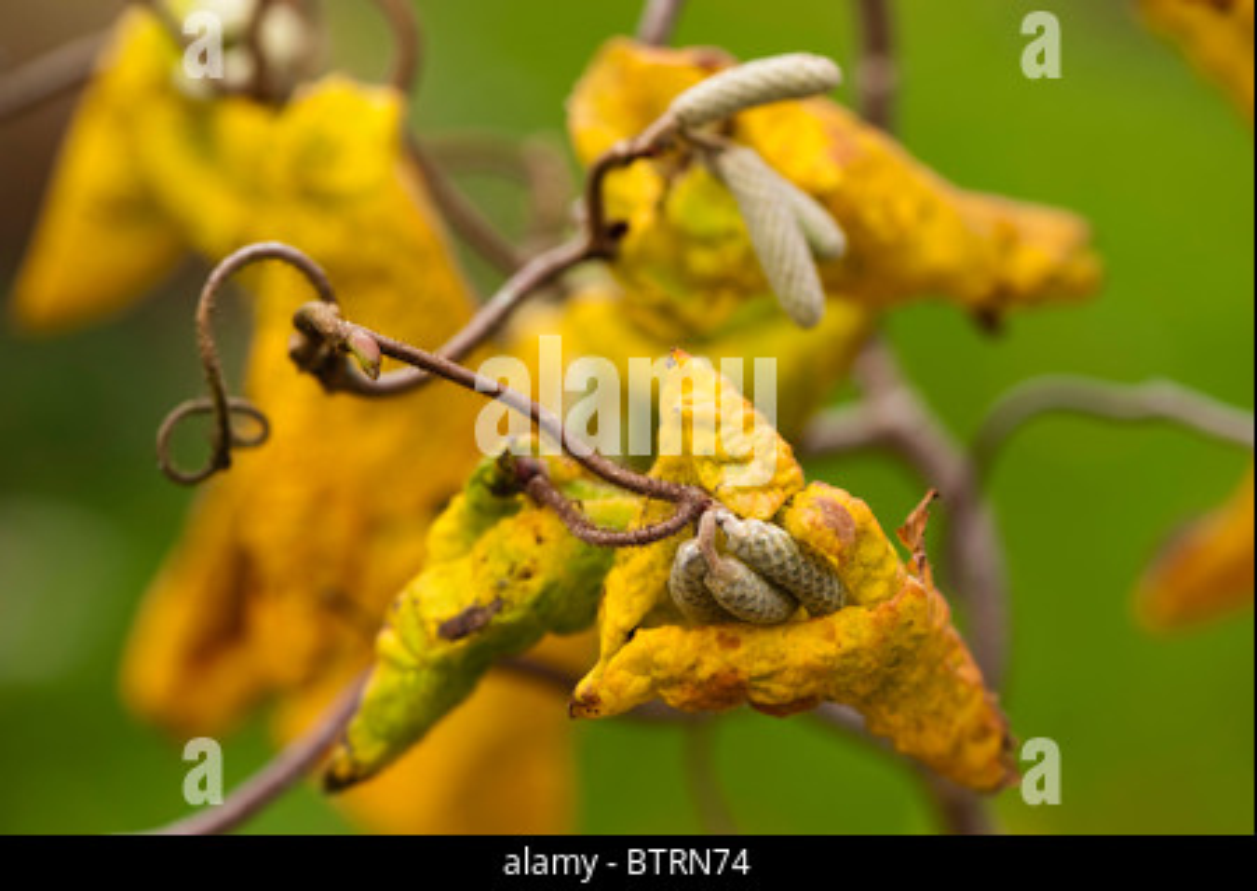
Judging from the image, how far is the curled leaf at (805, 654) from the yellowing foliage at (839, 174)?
approximately 5.9 centimeters
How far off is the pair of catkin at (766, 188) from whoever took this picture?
approximately 28.1 centimeters
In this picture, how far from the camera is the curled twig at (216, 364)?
approximately 26.9 centimeters
